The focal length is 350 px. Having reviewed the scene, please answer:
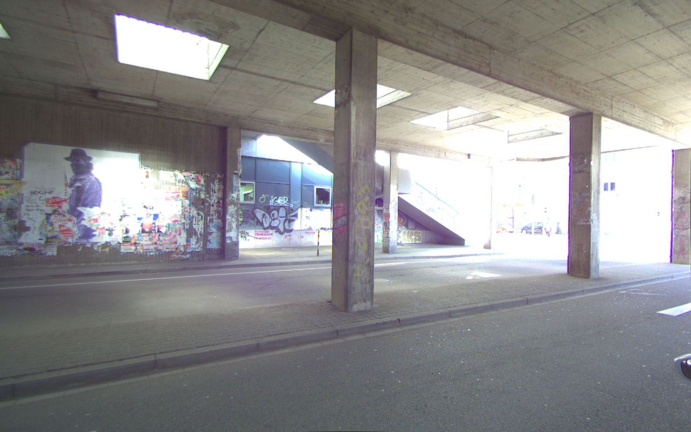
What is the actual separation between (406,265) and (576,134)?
5.88 meters

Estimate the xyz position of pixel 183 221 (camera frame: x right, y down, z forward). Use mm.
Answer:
(-5446, 95, 11729)

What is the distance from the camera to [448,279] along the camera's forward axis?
8575mm

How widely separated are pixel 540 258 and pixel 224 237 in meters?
12.0

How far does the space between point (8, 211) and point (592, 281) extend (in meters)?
14.8

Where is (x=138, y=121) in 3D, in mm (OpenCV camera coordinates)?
(-6502, -2903, 10997)

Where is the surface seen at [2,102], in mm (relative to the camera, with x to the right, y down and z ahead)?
(-9153, -2952, 9382)

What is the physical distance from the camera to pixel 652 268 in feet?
35.2

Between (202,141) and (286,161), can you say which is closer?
(202,141)

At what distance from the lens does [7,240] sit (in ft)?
31.0

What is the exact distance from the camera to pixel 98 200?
34.5 feet

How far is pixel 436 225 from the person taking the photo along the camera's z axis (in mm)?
21269

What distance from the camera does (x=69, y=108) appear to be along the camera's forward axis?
33.2 feet

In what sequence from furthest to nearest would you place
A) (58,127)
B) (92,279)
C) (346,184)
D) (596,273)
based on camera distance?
(58,127) → (596,273) → (92,279) → (346,184)

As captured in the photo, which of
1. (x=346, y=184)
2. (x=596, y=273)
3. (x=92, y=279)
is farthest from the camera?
(x=596, y=273)

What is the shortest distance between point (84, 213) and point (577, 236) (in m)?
13.6

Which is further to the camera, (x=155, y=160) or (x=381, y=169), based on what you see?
(x=381, y=169)

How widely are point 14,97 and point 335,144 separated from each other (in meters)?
9.87

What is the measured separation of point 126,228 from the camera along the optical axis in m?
10.9

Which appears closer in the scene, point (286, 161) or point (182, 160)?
point (182, 160)

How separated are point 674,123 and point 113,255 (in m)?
18.7

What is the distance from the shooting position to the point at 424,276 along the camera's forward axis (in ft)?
29.7

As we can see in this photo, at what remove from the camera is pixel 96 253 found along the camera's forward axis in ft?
34.4
